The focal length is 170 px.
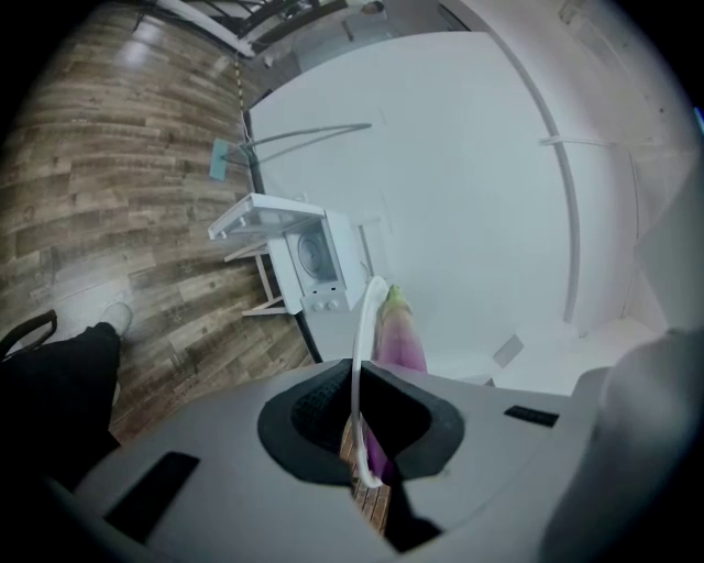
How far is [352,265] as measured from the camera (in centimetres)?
79.7

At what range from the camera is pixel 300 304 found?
0.775 metres

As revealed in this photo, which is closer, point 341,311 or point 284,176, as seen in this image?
point 341,311

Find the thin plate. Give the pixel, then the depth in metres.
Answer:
(356, 379), 0.094 metres

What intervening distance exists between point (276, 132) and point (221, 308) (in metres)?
1.249

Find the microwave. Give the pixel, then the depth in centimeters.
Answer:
(314, 258), 86.9 centimeters

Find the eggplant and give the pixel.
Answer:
(398, 330)

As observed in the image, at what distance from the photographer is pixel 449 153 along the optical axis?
69.2cm

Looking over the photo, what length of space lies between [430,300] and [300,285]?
0.751 metres

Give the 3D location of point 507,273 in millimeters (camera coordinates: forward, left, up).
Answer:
(769, -905, 41)

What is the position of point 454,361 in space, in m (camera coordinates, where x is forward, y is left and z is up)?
(1.011, -0.725, -0.581)

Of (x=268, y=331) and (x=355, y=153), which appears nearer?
(x=355, y=153)

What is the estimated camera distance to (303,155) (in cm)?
91.5

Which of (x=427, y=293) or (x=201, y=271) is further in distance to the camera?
(x=427, y=293)

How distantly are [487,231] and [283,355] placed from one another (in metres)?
1.530

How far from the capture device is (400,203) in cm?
85.1

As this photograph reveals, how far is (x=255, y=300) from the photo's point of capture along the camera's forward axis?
98.9 cm

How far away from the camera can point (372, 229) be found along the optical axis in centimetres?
90.9

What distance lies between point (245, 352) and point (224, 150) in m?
1.384

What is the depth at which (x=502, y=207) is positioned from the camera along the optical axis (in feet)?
2.252
